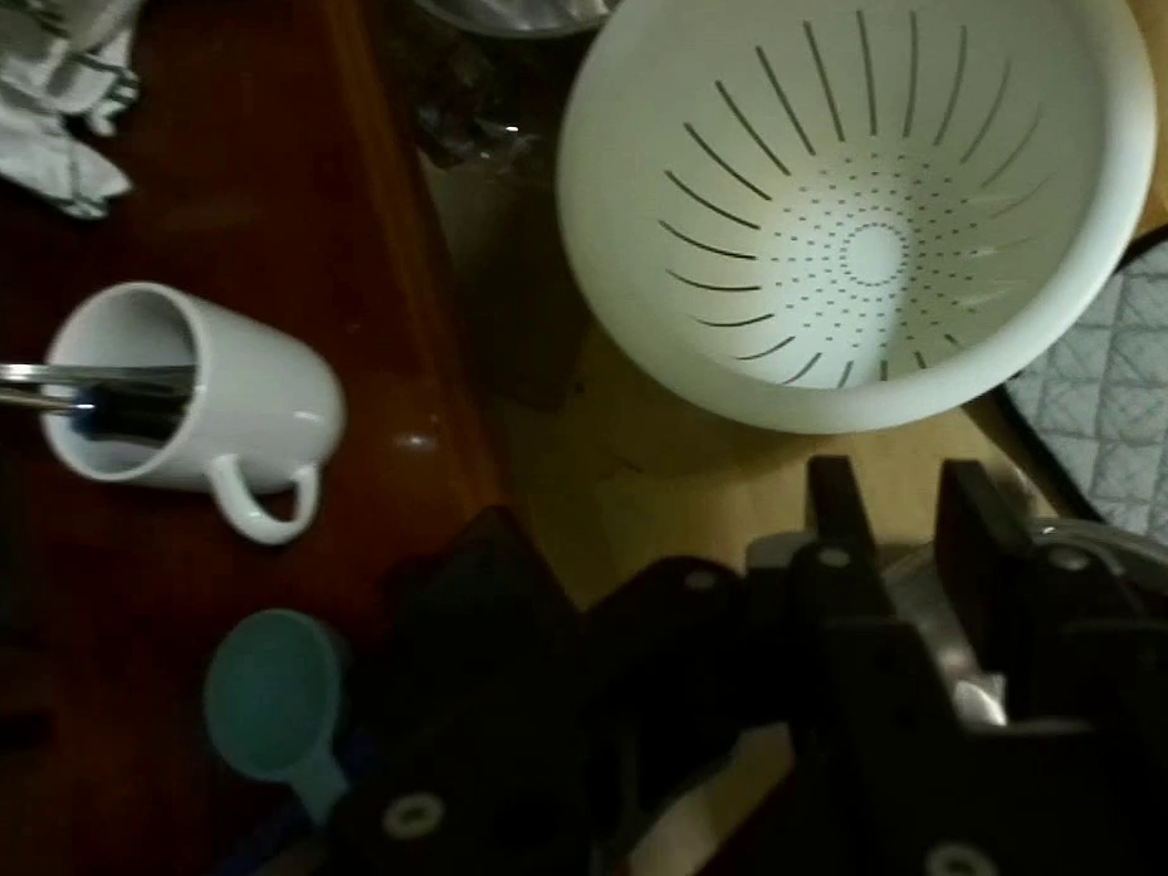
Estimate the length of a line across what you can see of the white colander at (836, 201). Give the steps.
True size ≈ 25.6 cm
Edge pixels: (558, 201), (1142, 201)
Size in the image = 1142 - 558 = 584 px
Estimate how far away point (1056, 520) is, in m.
0.480
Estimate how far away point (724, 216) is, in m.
0.549
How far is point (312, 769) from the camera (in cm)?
39.3
